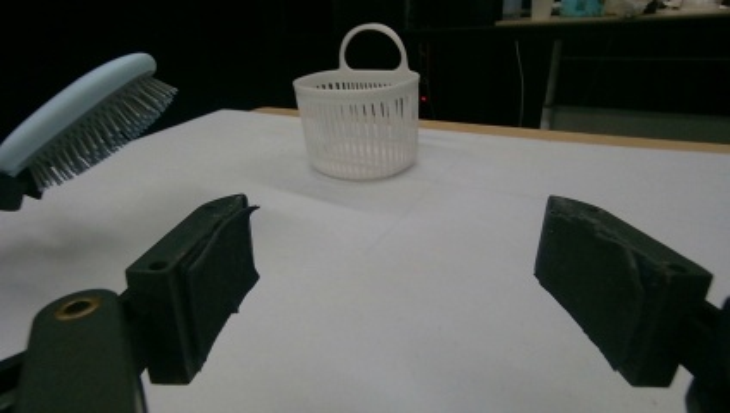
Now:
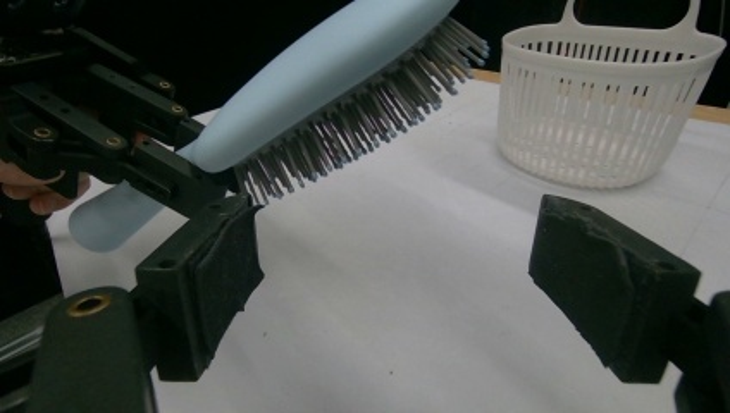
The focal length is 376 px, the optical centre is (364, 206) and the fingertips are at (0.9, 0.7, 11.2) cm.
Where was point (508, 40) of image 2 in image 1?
[300, 83]
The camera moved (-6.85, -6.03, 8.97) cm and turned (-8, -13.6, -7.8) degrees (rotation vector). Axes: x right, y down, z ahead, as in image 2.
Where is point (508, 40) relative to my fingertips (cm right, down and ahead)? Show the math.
Match in image 1: (300, 83)
Lens distortion: small
With the camera's turn undone = (300, 83) rotated by (8, 13.6, 7.8) degrees = (411, 21)
Parallax in x = 411 - 508 = -97 px
Pixels from centre = 411 - 364 = 47 px
Depth = (focal length × move right - pixels from centre × move ahead) / parallax = (376 × (-6.85) - 47 × 8.97) / (-97) = (-2575.6 - 421.59) / (-97) = -2997.19 / (-97) = 30.9 cm
Right of the camera ≈ 12.0 cm
Down from the camera ≈ -13.8 cm
Offset = (right, down, depth) - fingertips = (12.0, -13.8, 30.9) - (0.9, 0.7, 11.2) = (11.1, -14.5, 19.7) cm
Between the fingers? no
